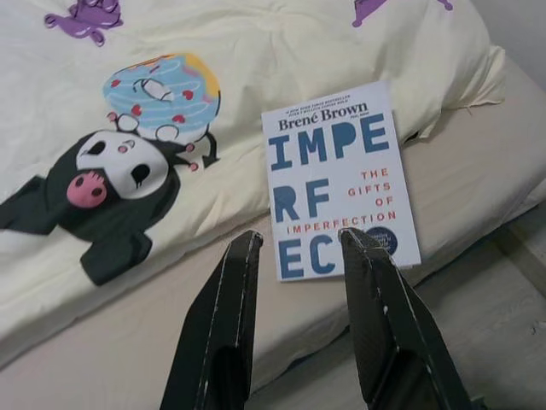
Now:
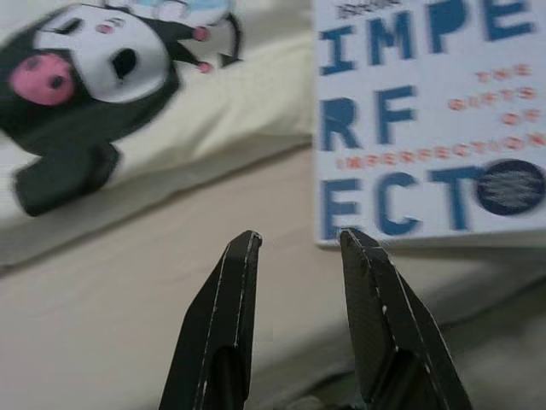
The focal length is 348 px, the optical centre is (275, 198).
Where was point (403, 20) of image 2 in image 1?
[320, 134]
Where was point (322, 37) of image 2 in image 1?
[270, 143]
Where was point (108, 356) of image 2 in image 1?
[160, 365]
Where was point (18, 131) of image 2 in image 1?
[73, 226]
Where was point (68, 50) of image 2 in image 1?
[102, 169]
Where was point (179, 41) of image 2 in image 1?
[177, 154]
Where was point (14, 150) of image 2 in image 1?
[73, 240]
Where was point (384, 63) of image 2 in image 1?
[309, 163]
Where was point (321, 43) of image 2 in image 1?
[271, 148]
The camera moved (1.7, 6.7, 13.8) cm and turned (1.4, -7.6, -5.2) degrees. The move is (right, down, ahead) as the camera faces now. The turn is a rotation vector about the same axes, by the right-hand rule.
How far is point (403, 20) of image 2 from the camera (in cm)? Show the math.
Same point in image 1: (320, 134)
Lens distortion: small
Corrected for the turn = (320, 134) rotated by (-1.4, 7.6, 5.2) degrees = (373, 148)
Parallax in y = 148 − 20 = 128 px
Pixels from centre = 148 − 198 = -50 px
Depth = (focal length × move down − pixels from centre × move ahead) / parallax = (348 × 6.7 − (-50) × 13.8) / 128 = (2331.6 − (-690)) / 128 = 3021.6 / 128 = 23.6 cm
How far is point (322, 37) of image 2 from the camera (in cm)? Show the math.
Same point in image 1: (270, 143)
Lens distortion: small
Corrected for the turn = (270, 143) rotated by (-1.4, 7.6, 5.2) degrees = (321, 153)
Parallax in y = 153 − 37 = 116 px
Pixels from centre = 153 − 198 = -45 px
Depth = (focal length × move down − pixels from centre × move ahead) / parallax = (348 × 6.7 − (-45) × 13.8) / 116 = (2331.6 − (-621)) / 116 = 2952.6 / 116 = 25.5 cm
